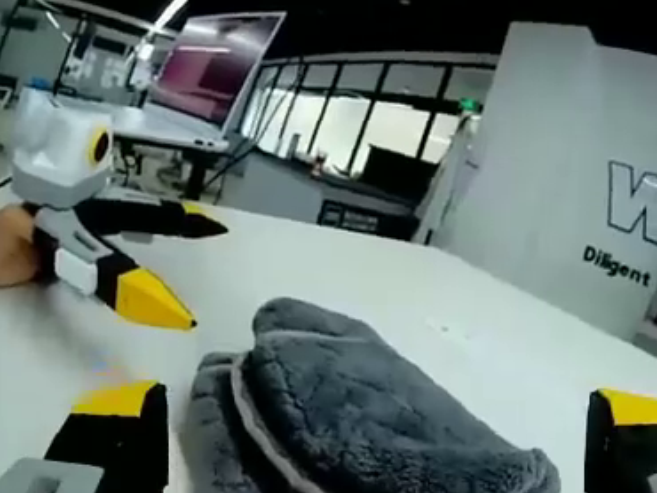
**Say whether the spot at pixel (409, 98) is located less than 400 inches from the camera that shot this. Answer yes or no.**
yes

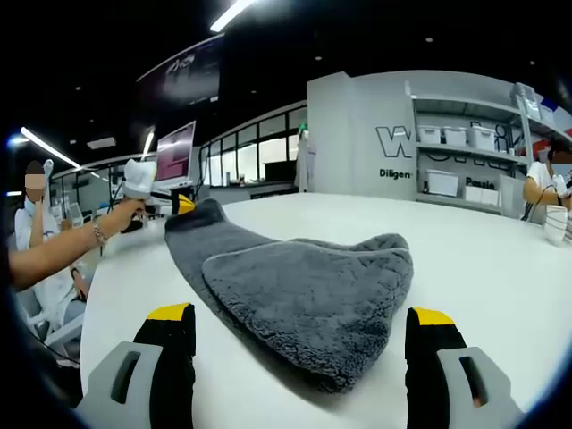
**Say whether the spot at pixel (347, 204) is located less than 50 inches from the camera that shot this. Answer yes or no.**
yes

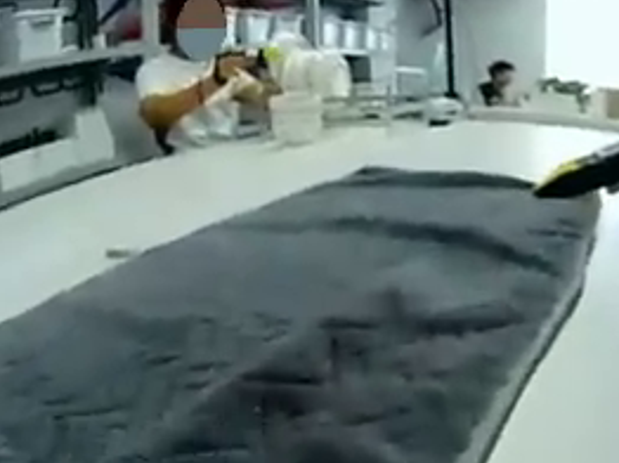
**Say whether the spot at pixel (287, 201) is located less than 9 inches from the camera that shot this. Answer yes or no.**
no

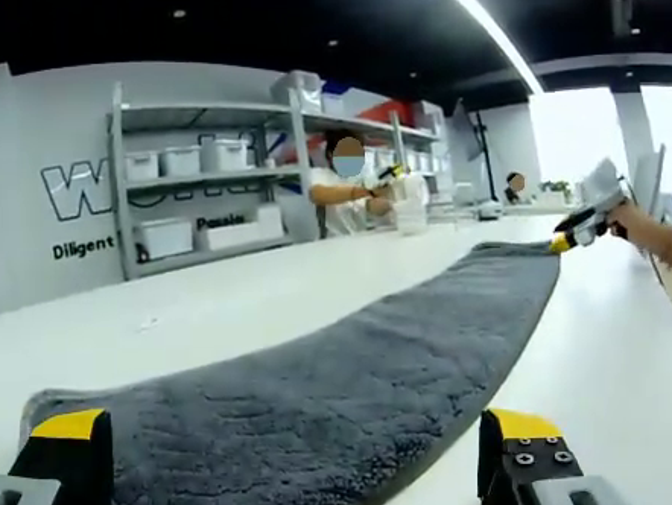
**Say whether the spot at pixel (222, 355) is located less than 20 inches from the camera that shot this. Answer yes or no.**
yes

